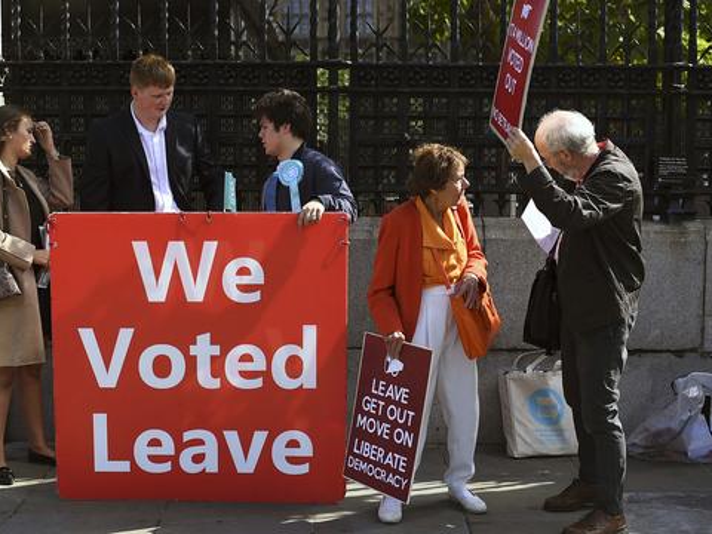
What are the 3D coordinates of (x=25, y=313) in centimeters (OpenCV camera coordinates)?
(-167, 24, 652)

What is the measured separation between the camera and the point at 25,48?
298 inches

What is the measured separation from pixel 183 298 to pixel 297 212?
2.16 feet

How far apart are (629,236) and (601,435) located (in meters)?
0.85

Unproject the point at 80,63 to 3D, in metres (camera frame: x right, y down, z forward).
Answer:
(-1.57, -1.16, 7.37)

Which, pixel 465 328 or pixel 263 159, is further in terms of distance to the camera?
pixel 263 159

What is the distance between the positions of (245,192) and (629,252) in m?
2.69

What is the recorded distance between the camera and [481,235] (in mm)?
7256

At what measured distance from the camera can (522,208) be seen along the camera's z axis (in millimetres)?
7753

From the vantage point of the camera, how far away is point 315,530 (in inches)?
228

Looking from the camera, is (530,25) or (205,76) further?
(205,76)

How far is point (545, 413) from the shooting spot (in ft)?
23.1

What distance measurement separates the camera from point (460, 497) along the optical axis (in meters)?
6.06

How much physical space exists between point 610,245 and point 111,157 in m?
2.53

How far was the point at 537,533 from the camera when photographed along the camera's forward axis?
578cm

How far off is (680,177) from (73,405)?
3646 millimetres

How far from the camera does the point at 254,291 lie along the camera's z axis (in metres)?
5.96

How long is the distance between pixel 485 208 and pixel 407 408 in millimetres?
2449

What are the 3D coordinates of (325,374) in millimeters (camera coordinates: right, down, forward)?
(-140, 497, 5998)

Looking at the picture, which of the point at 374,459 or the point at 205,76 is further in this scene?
the point at 205,76

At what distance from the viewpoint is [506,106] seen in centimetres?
557
